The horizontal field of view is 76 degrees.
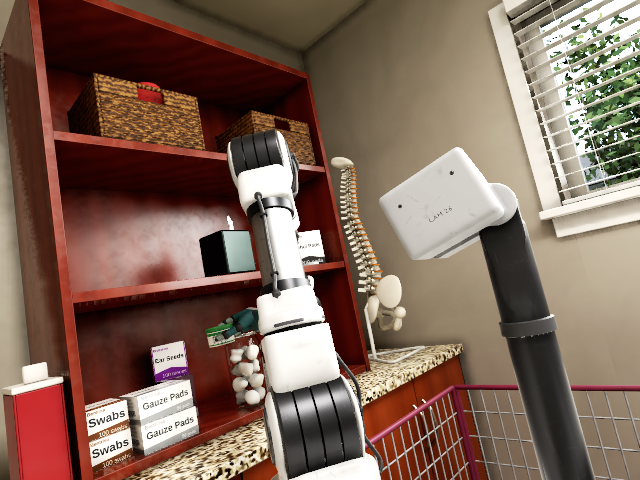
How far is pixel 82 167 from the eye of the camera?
3.424 ft

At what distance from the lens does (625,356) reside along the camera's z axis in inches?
48.33

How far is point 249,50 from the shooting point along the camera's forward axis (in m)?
1.845

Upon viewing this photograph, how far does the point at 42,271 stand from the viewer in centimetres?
90.4

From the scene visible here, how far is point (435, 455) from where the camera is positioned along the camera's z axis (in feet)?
4.304

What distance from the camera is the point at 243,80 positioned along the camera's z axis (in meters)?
1.477

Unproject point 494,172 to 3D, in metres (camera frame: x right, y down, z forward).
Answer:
(0.625, -0.242, 1.469)

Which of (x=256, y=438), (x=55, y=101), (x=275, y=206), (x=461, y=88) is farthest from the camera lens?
(x=461, y=88)

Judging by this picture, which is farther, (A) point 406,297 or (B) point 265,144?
(A) point 406,297

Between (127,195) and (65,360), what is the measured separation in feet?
2.009

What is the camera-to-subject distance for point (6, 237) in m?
1.048

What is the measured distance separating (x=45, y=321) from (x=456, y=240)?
914 mm

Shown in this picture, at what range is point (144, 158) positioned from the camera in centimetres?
106.5

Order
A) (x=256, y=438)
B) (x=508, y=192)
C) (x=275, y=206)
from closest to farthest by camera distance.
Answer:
(x=508, y=192), (x=275, y=206), (x=256, y=438)

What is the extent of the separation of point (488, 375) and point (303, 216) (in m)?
0.907

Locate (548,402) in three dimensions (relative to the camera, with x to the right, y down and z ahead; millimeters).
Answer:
(206, 146, 369)

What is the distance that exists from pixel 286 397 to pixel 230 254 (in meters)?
0.671

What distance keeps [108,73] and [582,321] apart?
168.6cm

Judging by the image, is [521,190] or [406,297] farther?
[406,297]

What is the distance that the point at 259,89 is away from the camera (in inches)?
61.37

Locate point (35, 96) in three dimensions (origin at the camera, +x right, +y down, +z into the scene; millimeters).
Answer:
(-616, -311, 889)

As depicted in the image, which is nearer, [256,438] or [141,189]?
[256,438]

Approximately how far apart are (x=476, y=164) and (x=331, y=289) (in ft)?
2.313
